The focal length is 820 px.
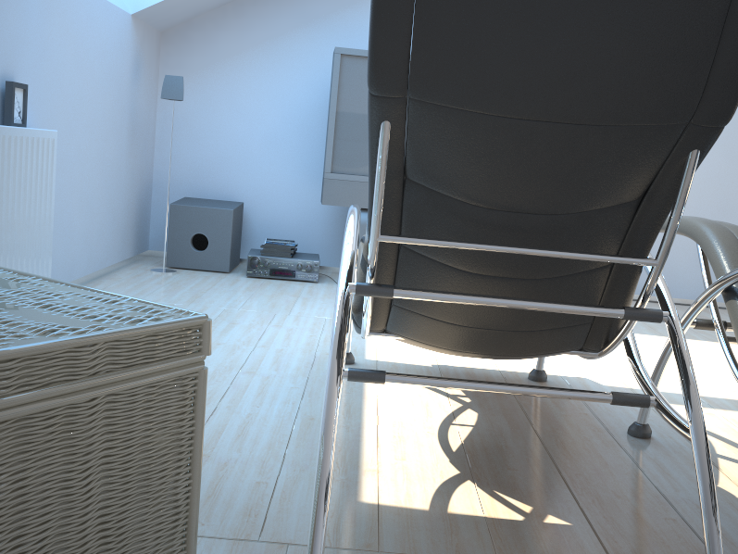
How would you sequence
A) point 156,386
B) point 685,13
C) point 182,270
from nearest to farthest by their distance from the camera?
point 156,386
point 685,13
point 182,270

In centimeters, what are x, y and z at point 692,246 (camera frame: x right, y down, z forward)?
(221, -21, 561)

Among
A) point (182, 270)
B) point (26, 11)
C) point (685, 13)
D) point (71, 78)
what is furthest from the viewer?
point (182, 270)

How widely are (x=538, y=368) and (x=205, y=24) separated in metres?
3.47

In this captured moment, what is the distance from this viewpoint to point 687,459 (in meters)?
2.46

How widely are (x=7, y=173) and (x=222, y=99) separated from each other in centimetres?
257

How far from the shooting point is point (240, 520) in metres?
1.80

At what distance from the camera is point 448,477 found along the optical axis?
2.15 metres

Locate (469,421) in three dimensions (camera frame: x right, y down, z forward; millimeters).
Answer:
(319, 462, 2632)

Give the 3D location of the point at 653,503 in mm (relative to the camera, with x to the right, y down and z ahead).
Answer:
(725, 577, 2104)

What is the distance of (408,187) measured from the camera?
184cm

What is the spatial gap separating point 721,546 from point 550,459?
2.58ft

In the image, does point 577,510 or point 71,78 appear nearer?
point 577,510

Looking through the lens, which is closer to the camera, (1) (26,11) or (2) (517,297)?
(2) (517,297)

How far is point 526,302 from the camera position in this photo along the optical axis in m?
1.89

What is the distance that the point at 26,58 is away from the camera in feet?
11.2

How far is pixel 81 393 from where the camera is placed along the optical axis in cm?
121

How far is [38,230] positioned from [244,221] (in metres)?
2.26

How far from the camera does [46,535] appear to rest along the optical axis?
120 centimetres

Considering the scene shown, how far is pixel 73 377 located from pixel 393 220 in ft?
2.95

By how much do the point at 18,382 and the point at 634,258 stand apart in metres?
1.29

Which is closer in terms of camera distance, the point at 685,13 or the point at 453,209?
the point at 685,13

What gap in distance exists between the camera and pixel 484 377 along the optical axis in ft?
10.5
